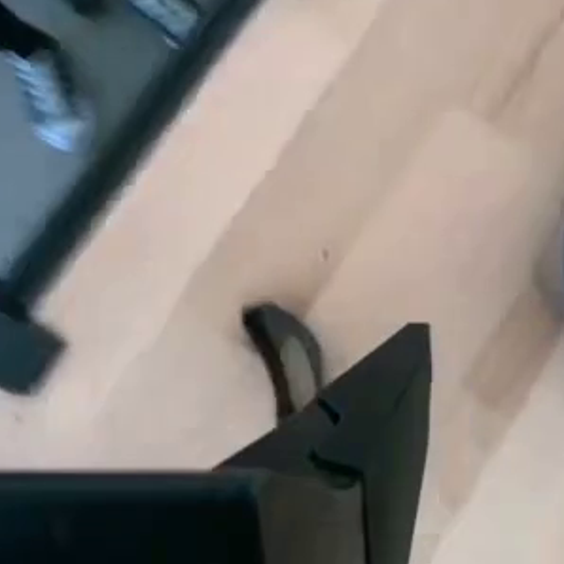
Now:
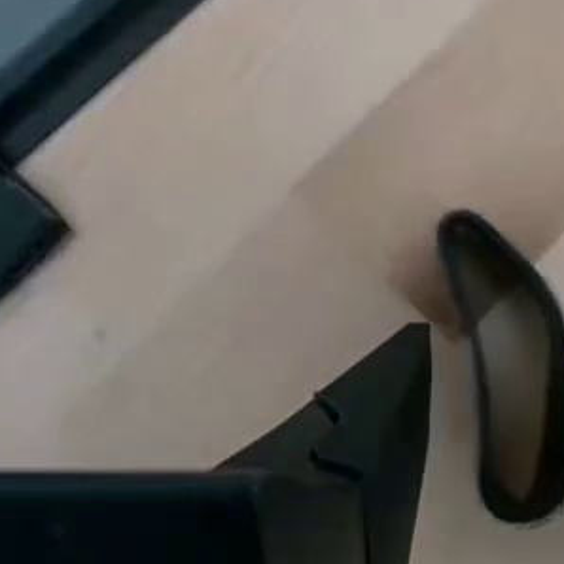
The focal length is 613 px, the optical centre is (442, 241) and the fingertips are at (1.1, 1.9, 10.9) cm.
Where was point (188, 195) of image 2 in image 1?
[125, 312]
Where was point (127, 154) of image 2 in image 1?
[89, 296]
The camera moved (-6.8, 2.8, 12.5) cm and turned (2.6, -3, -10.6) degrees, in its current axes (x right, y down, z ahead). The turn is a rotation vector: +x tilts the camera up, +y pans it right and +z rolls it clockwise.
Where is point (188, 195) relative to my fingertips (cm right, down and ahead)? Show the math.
Match in image 1: (125, 312)
Lens distortion: small
Without the rotation = (125, 312) rotated by (-2.6, 3, 10.6) degrees = (153, 283)
Disparity in y = 283 - 195 = 88 px
Pixels from centre = 283 - 241 = 42 px
Depth = (focal length * move down - pixels from centre * move ahead) / disparity = (613 * 2.8 - 42 * 12.5) / 88 = (1716.4 - 525) / 88 = 1191.4 / 88 = 13.5 cm
Right of the camera = (x - centre x) * depth / focal length = (188 - 442) * 13.5 / 613 = -5.6 cm
Down from the camera = (y - centre y) * depth / focal length = (195 - 241) * 13.5 / 613 = -1.0 cm
Offset = (right, down, depth) - fingertips = (-5.6, -1.0, 13.5) - (1.1, 1.9, 10.9) = (-6.7, -2.9, 2.6) cm
Would the fingertips close on that exact spot? no
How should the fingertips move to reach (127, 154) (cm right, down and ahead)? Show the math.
Match in image 1: (89, 296)
Lens distortion: small
Without the rotation = (89, 296) rotated by (-2.6, 3, 10.6) degrees = (123, 261)
Disparity in y = 261 - 154 = 107 px
Pixels from centre = 261 - 241 = 20 px
Depth = (focal length * move down - pixels from centre * move ahead) / disparity = (613 * 2.8 - 20 * 12.5) / 107 = (1716.4 - 250) / 107 = 1466.4 / 107 = 13.7 cm
Right of the camera = (x - centre x) * depth / focal length = (127 - 442) * 13.7 / 613 = -7.0 cm
Down from the camera = (y - centre y) * depth / focal length = (154 - 241) * 13.7 / 613 = -1.9 cm
Offset = (right, down, depth) - fingertips = (-7.0, -1.9, 13.7) - (1.1, 1.9, 10.9) = (-8.1, -3.8, 2.8) cm
Would the fingertips close on that exact spot? no
